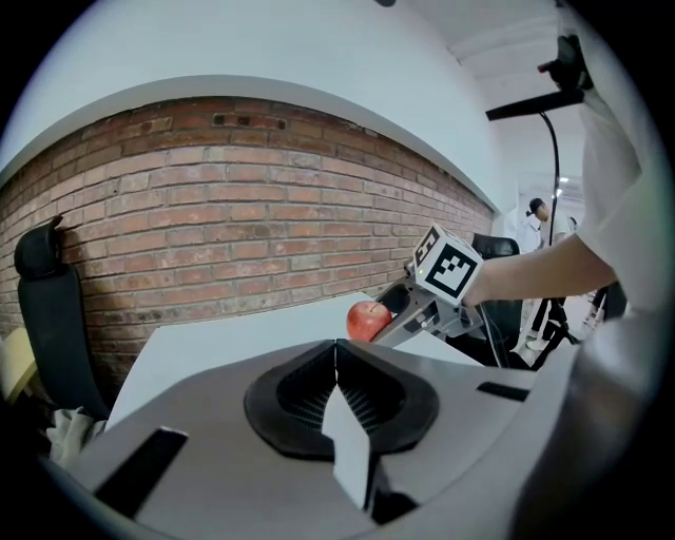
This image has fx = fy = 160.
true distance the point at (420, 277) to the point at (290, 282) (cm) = 46.5
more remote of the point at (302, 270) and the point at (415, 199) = point at (415, 199)
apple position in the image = (364, 319)
